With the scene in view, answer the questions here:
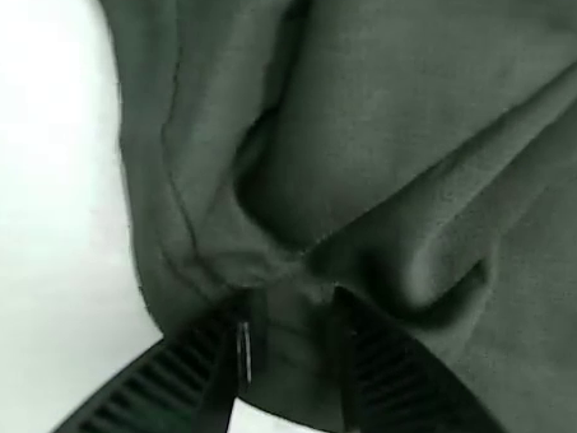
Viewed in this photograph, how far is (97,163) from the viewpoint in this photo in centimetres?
13.5

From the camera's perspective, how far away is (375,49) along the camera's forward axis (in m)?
0.117

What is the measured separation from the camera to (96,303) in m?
0.149

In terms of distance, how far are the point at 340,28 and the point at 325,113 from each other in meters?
0.017

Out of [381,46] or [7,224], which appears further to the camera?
[7,224]

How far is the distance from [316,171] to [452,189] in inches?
1.20

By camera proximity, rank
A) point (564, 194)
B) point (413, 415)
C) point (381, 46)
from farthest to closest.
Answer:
1. point (564, 194)
2. point (381, 46)
3. point (413, 415)

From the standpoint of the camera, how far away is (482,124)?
12.3 cm

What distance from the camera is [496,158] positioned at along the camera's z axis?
0.413 feet

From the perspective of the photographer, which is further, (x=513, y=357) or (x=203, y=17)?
(x=513, y=357)

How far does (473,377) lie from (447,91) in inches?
3.07

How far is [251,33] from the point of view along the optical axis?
118mm

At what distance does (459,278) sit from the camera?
139 millimetres

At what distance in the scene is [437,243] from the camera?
0.437 feet

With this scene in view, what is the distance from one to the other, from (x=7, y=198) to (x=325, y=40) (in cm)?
8.4

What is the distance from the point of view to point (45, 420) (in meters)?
0.163

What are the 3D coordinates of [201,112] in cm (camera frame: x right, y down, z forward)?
(-1.8, -2.2, 12.2)

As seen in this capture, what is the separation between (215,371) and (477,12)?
0.088 m

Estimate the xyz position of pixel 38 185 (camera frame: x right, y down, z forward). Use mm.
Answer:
(-59, -7, 138)

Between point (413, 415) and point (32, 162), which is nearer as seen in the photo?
point (413, 415)

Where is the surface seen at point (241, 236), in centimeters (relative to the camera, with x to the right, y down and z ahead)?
(-1.1, 0.5, 13.2)

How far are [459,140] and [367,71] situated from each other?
0.025 meters

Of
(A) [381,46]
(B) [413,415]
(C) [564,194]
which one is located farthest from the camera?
(C) [564,194]
